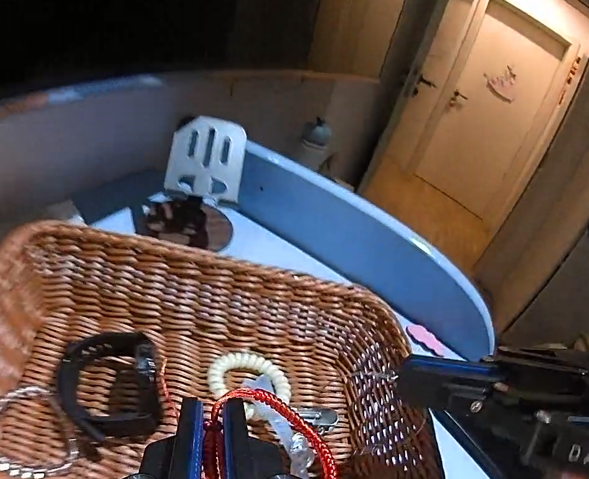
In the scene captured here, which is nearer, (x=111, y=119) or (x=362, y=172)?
(x=111, y=119)

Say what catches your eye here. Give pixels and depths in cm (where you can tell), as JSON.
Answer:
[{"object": "phone stand", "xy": [205, 164], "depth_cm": 35.4}, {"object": "black watch", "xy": [112, 382], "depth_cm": 20.7}, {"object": "brown wicker basket", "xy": [124, 282], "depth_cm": 25.2}, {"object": "silver chain", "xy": [25, 444]}, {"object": "cream coil band", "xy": [246, 366]}, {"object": "red cord bracelet", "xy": [286, 419]}]

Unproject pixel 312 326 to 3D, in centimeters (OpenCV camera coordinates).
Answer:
(1.5, 6.7, 29.4)

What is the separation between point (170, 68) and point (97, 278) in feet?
0.554

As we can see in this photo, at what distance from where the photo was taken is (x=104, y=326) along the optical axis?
245 millimetres

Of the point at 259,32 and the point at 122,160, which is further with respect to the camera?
the point at 122,160

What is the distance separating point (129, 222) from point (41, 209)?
0.096 meters

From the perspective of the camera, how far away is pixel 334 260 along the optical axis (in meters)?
0.435

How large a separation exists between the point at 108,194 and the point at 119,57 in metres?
0.224

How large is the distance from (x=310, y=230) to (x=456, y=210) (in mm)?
3289

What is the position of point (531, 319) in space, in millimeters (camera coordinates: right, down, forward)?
(1238, 332, 1677)

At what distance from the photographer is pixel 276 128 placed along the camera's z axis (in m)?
0.746

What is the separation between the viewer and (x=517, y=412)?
0.413 ft

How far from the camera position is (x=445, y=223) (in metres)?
2.857

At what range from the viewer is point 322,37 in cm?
47.7

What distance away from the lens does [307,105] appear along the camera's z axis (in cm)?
82.9

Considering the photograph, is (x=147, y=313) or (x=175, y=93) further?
(x=175, y=93)

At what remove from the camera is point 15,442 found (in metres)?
0.151
